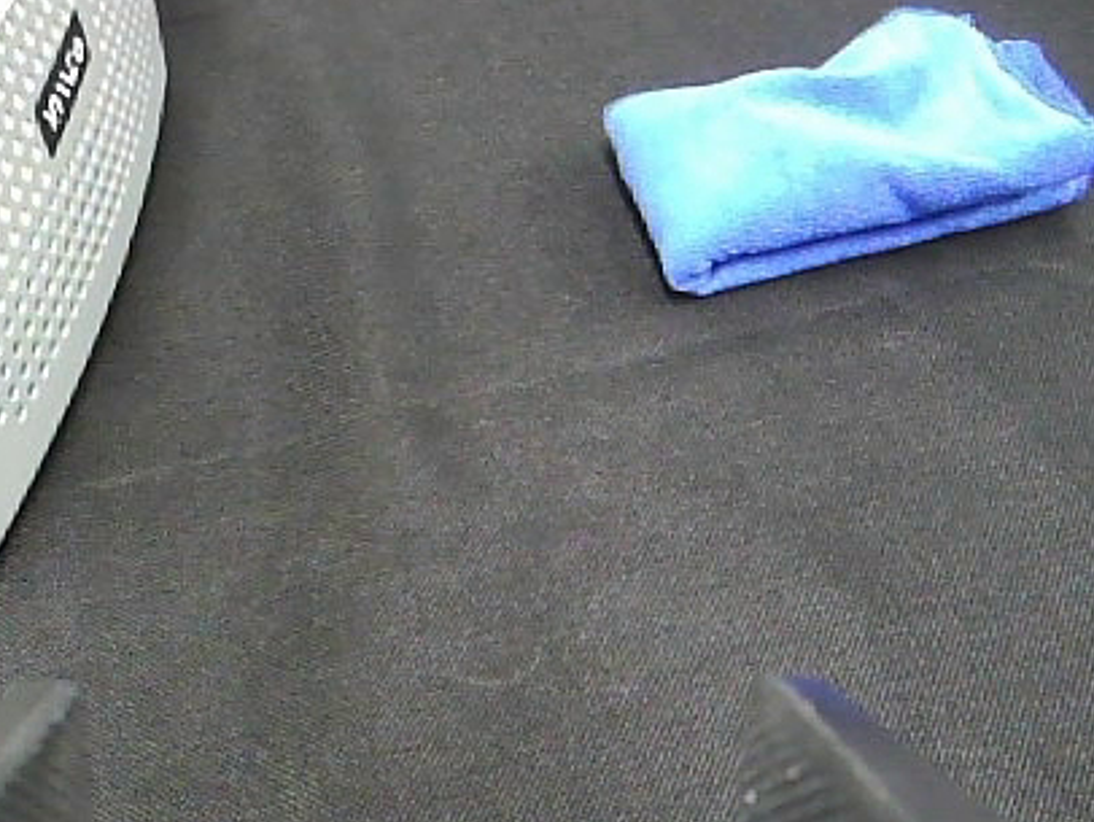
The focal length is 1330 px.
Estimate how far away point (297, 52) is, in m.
0.643
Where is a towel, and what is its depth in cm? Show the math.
Position in the image: (933, 128)
Endpoints: (634, 195), (1068, 86)
Span in pixels = sqrt((1068 - 634)**2 + (195 - 86)**2) = 447 px
True span ~ 17.0 cm
Depth = focal length * true span / span in pixels = 1330 * 17.0 / 447 = 50.6 cm
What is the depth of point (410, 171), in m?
0.580
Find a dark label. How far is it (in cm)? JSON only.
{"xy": [57, 101], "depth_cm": 45.6}
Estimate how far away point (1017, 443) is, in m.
0.462
